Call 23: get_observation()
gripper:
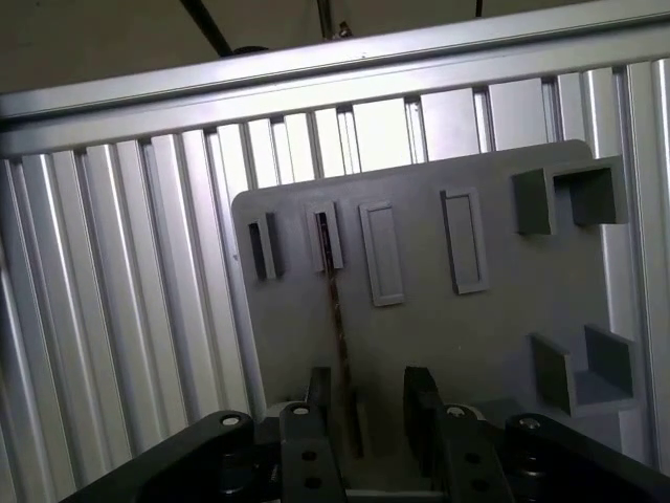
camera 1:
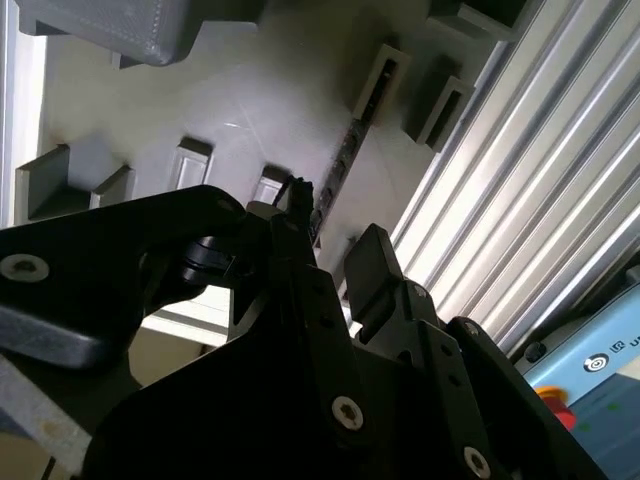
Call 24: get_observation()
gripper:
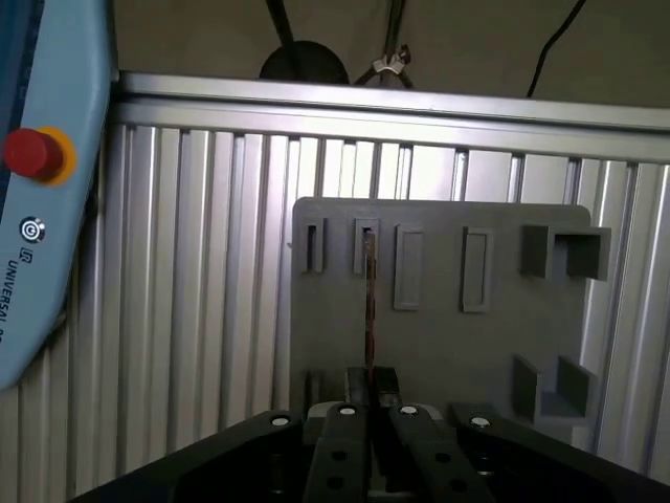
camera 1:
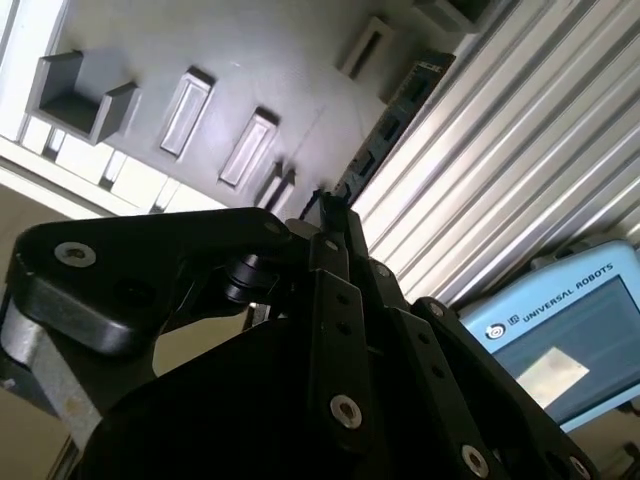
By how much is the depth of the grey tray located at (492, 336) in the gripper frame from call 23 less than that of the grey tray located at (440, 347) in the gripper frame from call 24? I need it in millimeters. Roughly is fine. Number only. 54
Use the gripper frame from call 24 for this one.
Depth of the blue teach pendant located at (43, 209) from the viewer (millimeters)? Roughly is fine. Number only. 265
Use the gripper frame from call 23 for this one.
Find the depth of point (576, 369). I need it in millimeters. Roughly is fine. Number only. 241
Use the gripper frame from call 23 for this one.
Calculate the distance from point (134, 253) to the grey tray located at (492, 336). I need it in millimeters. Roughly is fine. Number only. 219
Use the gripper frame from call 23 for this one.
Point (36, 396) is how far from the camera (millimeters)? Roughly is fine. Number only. 257
